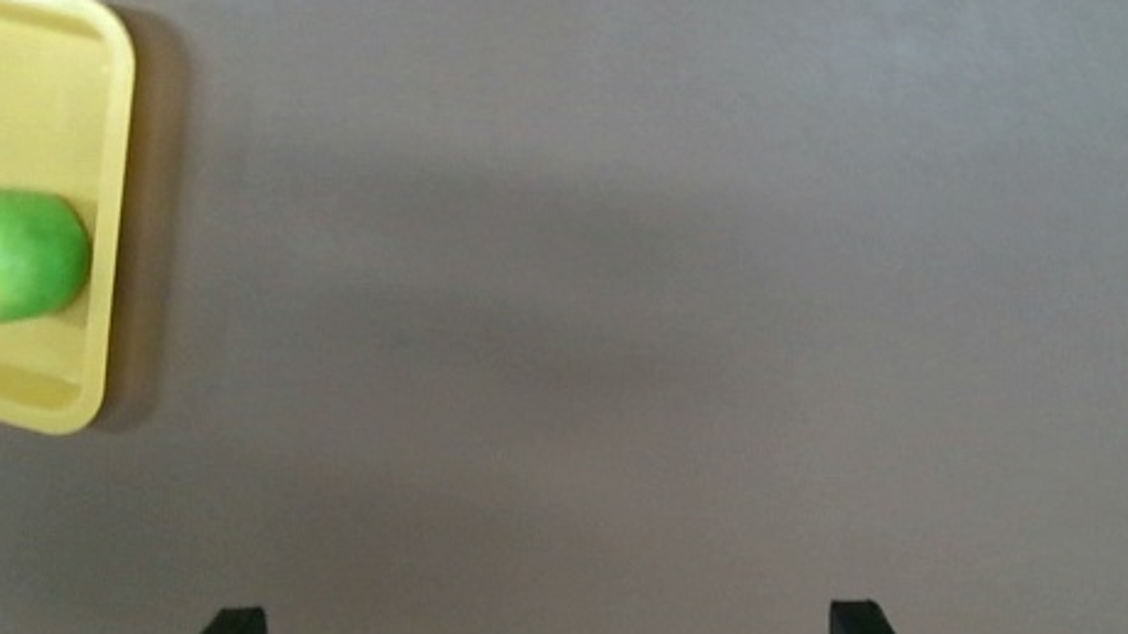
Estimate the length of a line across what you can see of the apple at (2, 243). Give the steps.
Real size ≈ 7.5 cm
Edge pixels: (2, 190), (2, 320)
Size in the image = 320 − 190 = 130 px
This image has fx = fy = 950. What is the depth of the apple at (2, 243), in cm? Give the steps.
Distance = focal length × real size / size in the image = 950 × 7.5 / 130 = 54.8 cm
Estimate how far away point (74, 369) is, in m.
0.60
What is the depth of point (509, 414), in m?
0.56
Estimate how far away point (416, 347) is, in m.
0.56
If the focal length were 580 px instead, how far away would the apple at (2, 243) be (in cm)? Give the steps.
Distance = focal length × real size / size in the image = 580 × 7.5 / 130 = 33.5 cm
